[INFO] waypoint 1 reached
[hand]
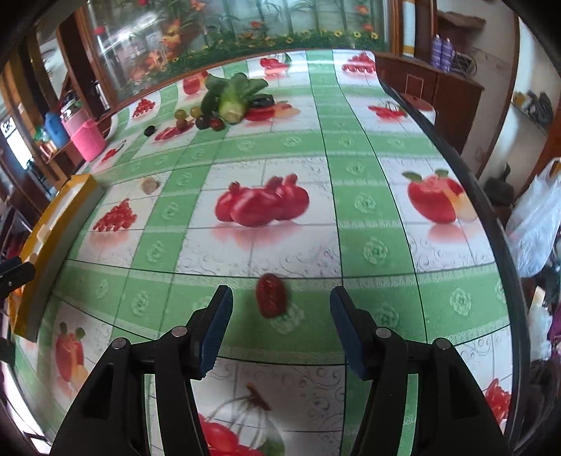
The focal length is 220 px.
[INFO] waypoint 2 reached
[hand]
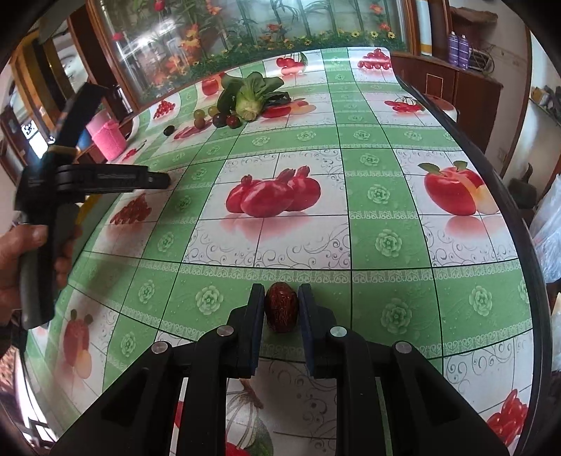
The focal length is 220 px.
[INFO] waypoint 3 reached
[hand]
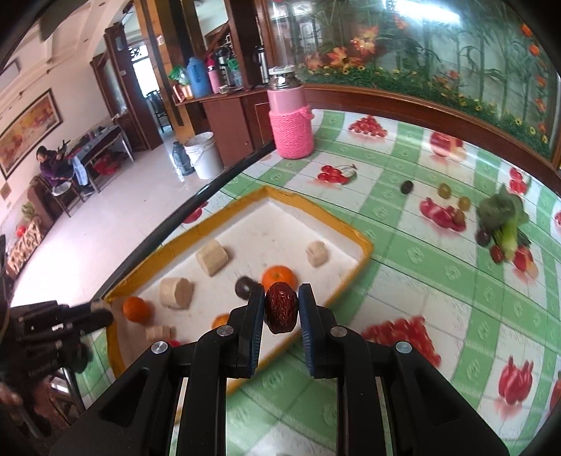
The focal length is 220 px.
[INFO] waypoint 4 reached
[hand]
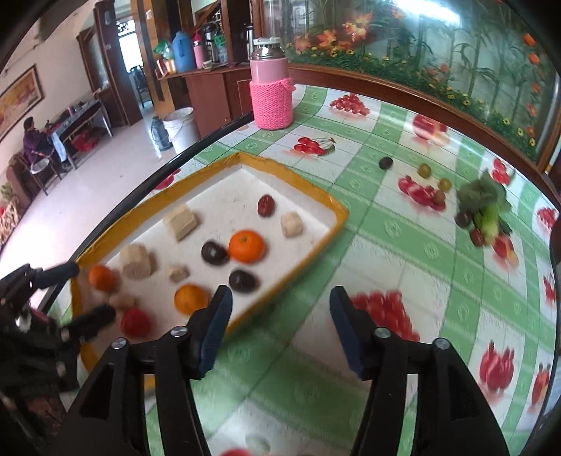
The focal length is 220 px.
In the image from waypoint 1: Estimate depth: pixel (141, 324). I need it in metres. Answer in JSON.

{"answer_m": 0.140}

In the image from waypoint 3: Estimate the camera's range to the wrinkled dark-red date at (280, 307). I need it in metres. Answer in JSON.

{"answer_m": 0.112}

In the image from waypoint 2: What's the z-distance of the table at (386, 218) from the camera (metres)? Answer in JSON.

{"answer_m": 0.149}

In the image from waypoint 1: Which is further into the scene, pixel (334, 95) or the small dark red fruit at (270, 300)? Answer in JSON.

{"answer": "pixel (334, 95)"}

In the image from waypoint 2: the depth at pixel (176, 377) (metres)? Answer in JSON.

{"answer_m": 0.062}

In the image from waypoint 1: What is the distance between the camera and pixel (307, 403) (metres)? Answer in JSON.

{"answer_m": 0.099}

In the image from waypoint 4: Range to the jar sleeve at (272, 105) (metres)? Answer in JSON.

{"answer_m": 0.342}

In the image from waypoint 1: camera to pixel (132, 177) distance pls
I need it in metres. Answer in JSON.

{"answer_m": 0.269}

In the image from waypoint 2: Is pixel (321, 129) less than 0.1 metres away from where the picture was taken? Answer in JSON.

{"answer": false}

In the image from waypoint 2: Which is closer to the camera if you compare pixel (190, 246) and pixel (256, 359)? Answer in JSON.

{"answer": "pixel (256, 359)"}

